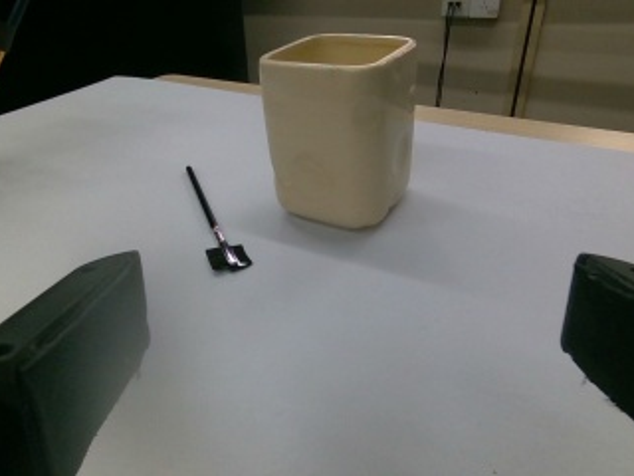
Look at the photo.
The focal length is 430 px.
Q1. Let me know whether the cup exceeds 7.6 cm in width.
(A) No (B) Yes
A1. B

Q2. what depth is the cup at
(A) 61.5 cm (B) 15.6 cm (C) 39.0 cm (D) 24.7 cm
A2. D

Q3. Estimate how far from the lens the flat brush is.
(A) 30.7 cm (B) 51.5 cm
A3. A

